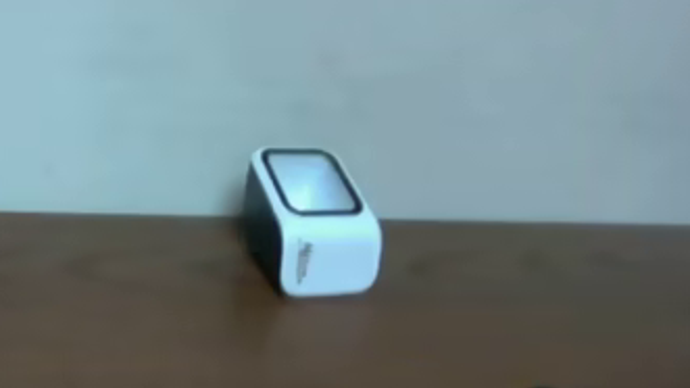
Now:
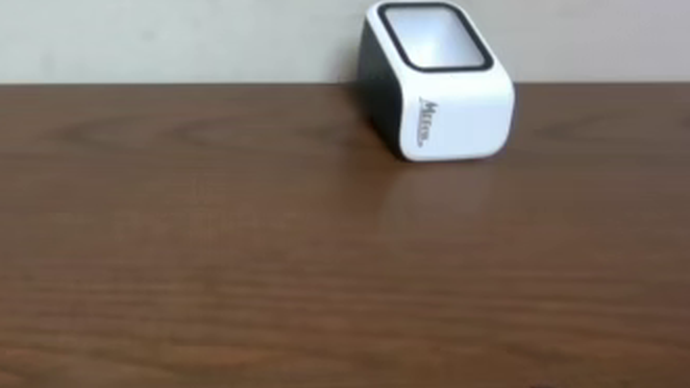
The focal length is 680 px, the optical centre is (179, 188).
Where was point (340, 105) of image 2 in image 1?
[227, 239]
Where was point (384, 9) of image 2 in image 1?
[267, 154]
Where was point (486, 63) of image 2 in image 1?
[356, 208]
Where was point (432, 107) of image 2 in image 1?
[309, 247]
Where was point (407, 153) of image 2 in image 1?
[287, 289]
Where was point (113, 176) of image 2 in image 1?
[5, 310]
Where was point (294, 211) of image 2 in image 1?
[182, 348]
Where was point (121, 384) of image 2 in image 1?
out of view
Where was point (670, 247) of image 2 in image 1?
[516, 381]
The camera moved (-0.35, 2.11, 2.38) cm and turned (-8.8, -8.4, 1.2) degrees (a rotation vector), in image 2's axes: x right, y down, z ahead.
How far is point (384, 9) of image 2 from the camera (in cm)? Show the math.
Match in image 1: (267, 154)
Lens distortion: small
Without the rotation = (267, 154) rotated by (8.8, 8.4, -1.2) degrees = (372, 42)
Shift in y = 42 − 9 = 33 px
Pixels from centre = 42 − 188 = -146 px
Depth = (focal length × move down − pixels from centre × move ahead) / shift = (680 × 2.11 − (-146) × 2.38) / 33 = (1434.8 − (-347.48)) / 33 = 1782.28 / 33 = 54.0 cm
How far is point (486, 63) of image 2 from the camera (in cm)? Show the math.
Match in image 1: (356, 208)
Lens distortion: small
Without the rotation = (356, 208) rotated by (8.8, 8.4, -1.2) degrees = (469, 96)
Shift in y = 96 − 63 = 33 px
Pixels from centre = 96 − 188 = -92 px
Depth = (focal length × move down − pixels from centre × move ahead) / shift = (680 × 2.11 − (-92) × 2.38) / 33 = (1434.8 − (-218.96)) / 33 = 1653.76 / 33 = 50.1 cm
